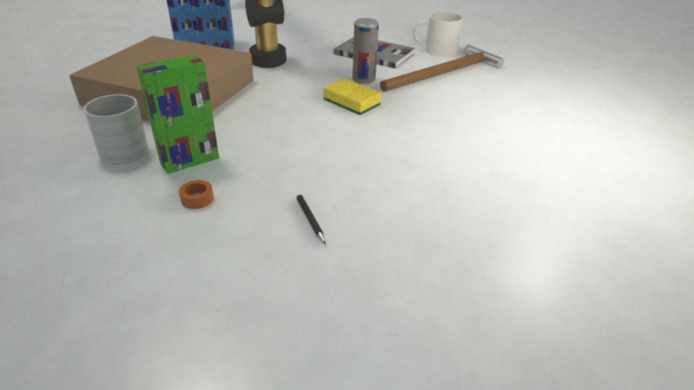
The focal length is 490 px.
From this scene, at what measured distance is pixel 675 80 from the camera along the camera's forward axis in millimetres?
1163

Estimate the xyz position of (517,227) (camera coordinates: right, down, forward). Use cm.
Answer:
(24.8, 4.8, 71.5)

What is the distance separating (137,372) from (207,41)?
0.936 meters

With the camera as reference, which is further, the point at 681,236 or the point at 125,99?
the point at 125,99

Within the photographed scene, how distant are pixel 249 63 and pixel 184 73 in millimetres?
355

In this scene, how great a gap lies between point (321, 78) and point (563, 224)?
634mm

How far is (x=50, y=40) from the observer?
1.276 metres

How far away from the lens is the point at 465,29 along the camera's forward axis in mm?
1427

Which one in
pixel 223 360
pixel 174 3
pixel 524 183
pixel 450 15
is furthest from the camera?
pixel 450 15

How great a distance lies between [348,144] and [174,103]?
1.005 ft

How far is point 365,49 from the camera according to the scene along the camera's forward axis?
105.3 centimetres

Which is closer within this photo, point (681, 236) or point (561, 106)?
point (681, 236)

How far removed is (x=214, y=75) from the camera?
0.965m

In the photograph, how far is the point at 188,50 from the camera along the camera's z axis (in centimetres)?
106.7

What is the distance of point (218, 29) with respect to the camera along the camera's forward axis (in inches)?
48.17

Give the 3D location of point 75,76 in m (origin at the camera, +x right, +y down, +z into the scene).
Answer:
(-0.526, -0.229, 0.947)

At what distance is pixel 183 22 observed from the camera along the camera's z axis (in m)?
1.203
